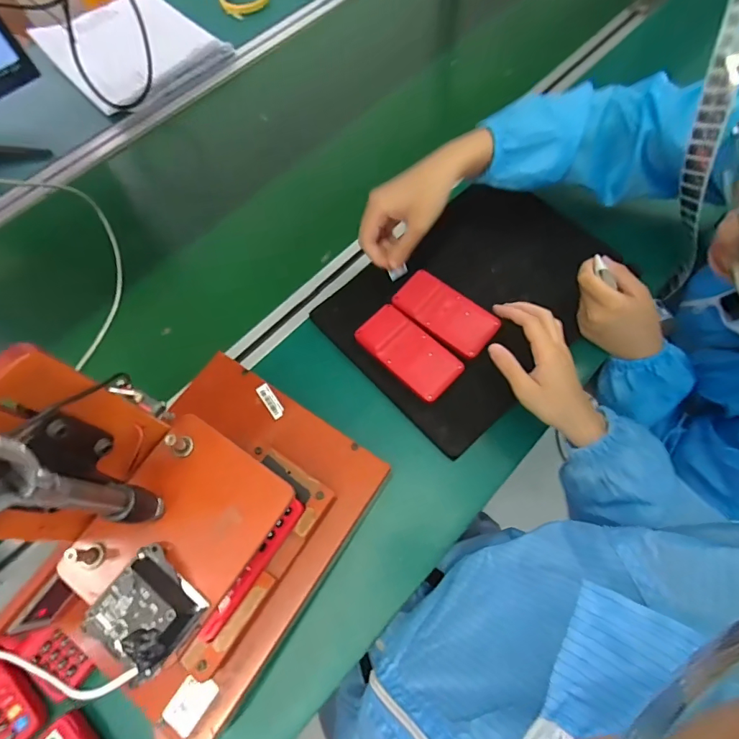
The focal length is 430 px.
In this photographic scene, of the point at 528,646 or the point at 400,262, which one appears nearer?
the point at 528,646

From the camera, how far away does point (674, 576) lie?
24.2 centimetres

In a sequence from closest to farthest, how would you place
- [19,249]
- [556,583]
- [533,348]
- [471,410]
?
[556,583]
[533,348]
[471,410]
[19,249]

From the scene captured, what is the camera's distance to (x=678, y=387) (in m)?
0.488

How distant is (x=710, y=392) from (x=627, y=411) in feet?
0.279

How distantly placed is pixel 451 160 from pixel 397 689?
17.70 inches

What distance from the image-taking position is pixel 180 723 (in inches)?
13.25

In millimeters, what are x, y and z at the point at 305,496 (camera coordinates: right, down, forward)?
(-55, 110, 376)

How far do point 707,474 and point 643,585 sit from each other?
1.035ft

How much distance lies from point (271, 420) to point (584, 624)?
30.8 centimetres

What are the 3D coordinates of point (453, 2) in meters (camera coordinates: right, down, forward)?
(0.195, -0.847, 1.001)

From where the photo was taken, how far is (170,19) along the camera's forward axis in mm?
772

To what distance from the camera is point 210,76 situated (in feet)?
2.436

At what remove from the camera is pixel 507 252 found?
0.561 metres

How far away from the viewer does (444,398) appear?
1.572ft

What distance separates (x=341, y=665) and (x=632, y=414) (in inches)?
16.60

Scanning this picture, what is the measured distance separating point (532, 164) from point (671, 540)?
0.372 meters

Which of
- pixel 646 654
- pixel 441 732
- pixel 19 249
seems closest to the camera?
pixel 646 654

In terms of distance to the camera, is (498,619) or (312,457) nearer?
(498,619)

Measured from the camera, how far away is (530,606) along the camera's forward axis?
0.957 feet

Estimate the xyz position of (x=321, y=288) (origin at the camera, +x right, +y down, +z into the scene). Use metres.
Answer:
(-0.062, -0.105, 0.563)

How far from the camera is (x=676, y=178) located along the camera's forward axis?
470mm

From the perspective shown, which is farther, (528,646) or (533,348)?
(533,348)
